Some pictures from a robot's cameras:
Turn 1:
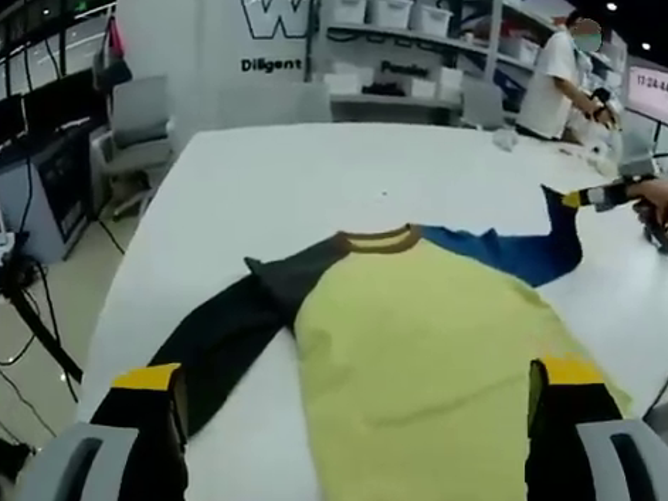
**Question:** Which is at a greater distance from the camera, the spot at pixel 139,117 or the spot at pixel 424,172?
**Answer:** The spot at pixel 139,117 is further.

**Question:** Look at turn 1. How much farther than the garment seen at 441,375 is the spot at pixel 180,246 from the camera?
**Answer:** 16 cm, approximately.

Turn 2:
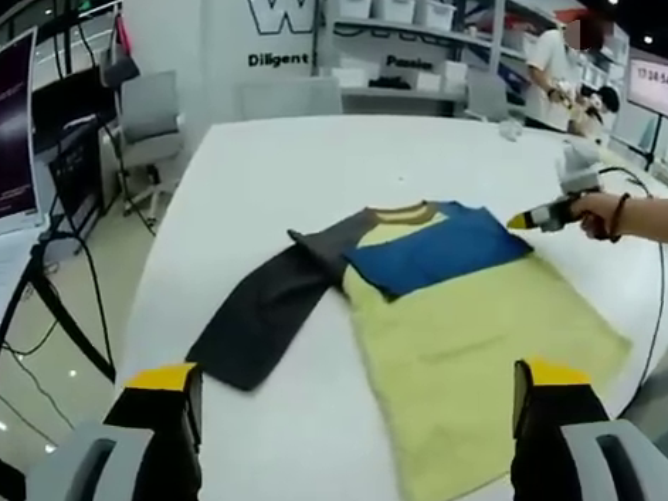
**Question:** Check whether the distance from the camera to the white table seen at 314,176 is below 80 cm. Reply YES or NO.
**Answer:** YES

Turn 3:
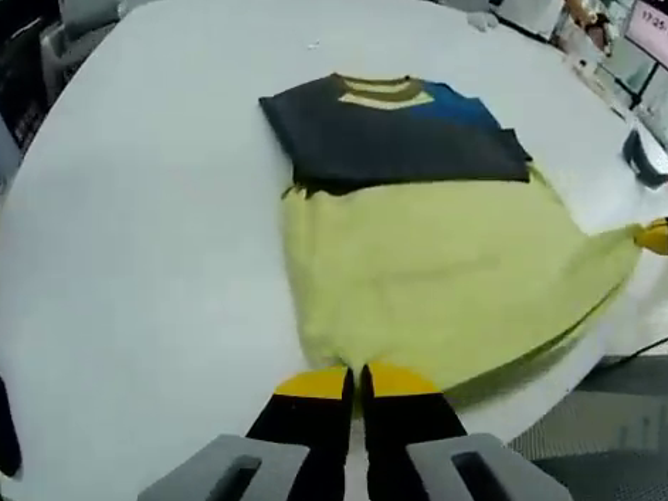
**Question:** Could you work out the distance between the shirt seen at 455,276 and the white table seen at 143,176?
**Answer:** Around 30 cm, point to point.

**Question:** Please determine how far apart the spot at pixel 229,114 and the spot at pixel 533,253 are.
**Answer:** About 37 cm apart.

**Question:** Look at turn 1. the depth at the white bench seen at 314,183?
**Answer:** 61 cm from the camera.

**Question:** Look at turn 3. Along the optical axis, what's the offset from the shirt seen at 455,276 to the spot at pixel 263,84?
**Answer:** Looks like 10 cm.

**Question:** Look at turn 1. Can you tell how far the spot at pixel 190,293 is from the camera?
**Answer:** Depth: 35 cm.

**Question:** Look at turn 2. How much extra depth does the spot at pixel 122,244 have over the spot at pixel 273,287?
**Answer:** 127 cm more distance.

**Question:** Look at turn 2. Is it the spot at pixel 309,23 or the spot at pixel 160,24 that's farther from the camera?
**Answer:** The spot at pixel 309,23 is the farther one.

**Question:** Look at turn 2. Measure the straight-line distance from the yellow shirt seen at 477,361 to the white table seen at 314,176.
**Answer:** Estimated: 48 cm.

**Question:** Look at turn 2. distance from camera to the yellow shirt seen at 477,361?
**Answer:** 28 cm.

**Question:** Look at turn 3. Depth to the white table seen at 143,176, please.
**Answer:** Maybe 25 cm.

